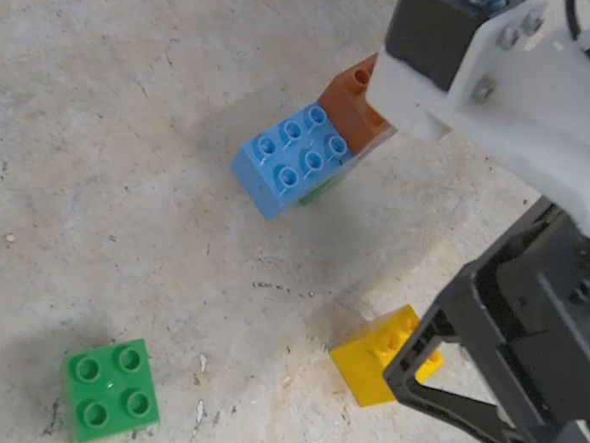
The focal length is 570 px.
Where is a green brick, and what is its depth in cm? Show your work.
Position in the image: (106, 376)
Edges: (70, 399), (152, 382)
Apparent size = √((152 - 70)² + (399 - 382)²) = 84 px
True size ≈ 3.1 cm
Depth = focal length · true size / apparent size = 570 · 3.1 / 84 = 21.0 cm
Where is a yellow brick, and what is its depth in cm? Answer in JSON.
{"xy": [362, 359], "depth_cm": 27.4}
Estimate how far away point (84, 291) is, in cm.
26.3
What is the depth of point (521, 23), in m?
0.173
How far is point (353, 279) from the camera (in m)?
0.316
